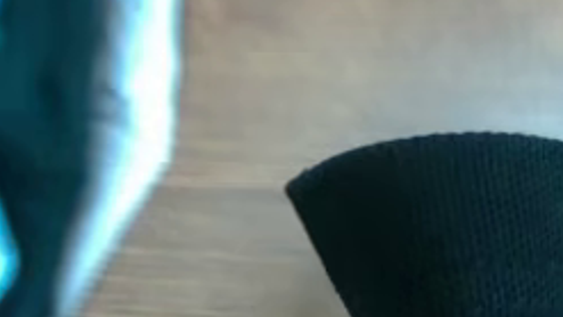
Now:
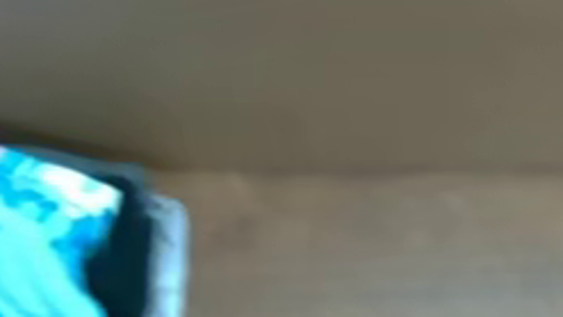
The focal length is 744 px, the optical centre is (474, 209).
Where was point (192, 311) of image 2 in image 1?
[188, 130]
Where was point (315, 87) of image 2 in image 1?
out of view
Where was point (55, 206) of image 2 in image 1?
out of view
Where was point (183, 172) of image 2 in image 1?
out of view
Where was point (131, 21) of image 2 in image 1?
out of view
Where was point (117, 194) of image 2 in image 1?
out of view
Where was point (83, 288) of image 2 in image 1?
out of view
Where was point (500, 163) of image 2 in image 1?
out of view
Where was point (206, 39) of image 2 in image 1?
out of view
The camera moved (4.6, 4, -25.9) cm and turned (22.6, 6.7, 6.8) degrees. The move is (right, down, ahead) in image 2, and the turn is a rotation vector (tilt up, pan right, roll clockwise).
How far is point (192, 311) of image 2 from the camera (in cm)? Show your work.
Same point in image 1: (188, 130)
Lens distortion: small
Without the rotation = (188, 130) rotated by (-22.6, -6.7, -6.8) degrees = (76, 479)
Shift in y = 479 - 311 = 168 px
Pixels from centre = 479 - 209 = 270 px
Depth = (focal length * move down - pixels from centre * move ahead) / shift = (744 * 4 - 270 * (-25.9)) / 168 = (2976 - (-6993)) / 168 = 9969 / 168 = 59.3 cm
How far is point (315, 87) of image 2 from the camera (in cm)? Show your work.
Same point in image 1: out of view, so can't triangulate
Estimated depth: about 57.9 cm
